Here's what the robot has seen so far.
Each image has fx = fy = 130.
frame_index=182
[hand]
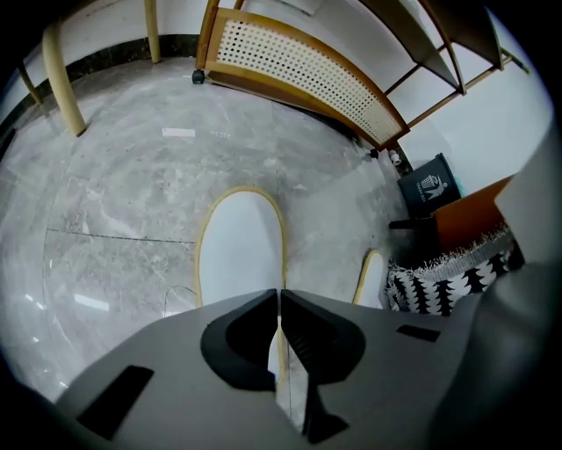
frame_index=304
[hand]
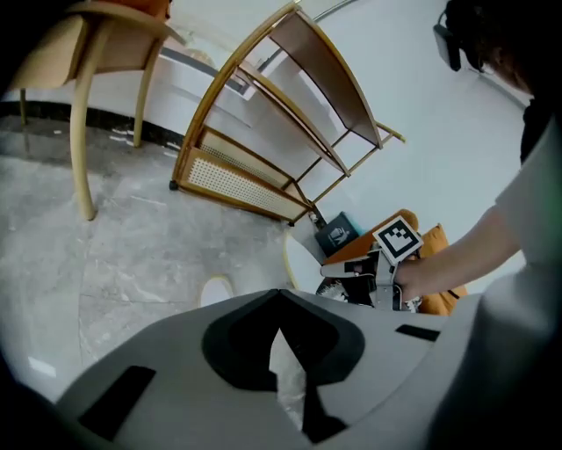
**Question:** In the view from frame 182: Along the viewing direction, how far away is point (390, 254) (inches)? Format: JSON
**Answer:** {"value_in": 12.8}

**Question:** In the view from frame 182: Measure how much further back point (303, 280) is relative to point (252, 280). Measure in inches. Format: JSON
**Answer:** {"value_in": 1.4}

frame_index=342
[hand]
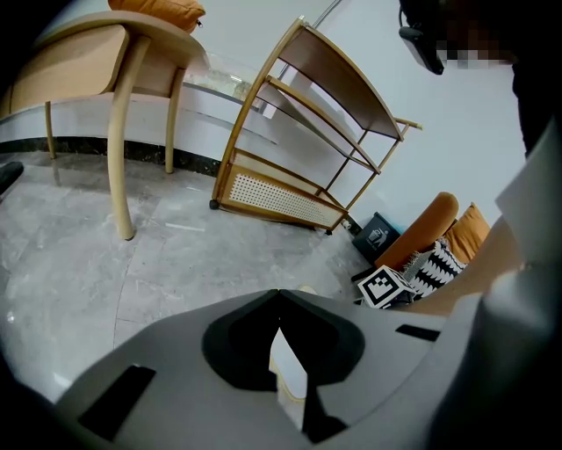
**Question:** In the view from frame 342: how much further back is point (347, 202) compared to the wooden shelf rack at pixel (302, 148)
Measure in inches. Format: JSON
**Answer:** {"value_in": 17.2}

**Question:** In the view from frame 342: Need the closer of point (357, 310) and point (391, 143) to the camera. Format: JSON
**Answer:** {"value": "point (357, 310)"}

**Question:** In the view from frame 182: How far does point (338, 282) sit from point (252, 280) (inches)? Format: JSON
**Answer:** {"value_in": 6.1}

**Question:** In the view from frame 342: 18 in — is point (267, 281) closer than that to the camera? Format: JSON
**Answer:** {"value": true}

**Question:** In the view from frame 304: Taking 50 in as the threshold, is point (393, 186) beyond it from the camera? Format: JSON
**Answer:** {"value": false}

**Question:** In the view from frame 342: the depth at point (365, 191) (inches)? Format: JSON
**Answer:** {"value_in": 40.4}

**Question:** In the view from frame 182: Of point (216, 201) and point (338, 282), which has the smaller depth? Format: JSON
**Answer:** {"value": "point (216, 201)"}

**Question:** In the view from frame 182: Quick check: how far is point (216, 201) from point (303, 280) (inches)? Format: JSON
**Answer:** {"value_in": 6.4}

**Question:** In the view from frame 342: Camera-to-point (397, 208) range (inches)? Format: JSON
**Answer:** {"value_in": 32.9}

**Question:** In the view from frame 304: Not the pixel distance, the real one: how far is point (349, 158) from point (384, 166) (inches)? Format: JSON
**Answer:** {"value_in": 12.1}

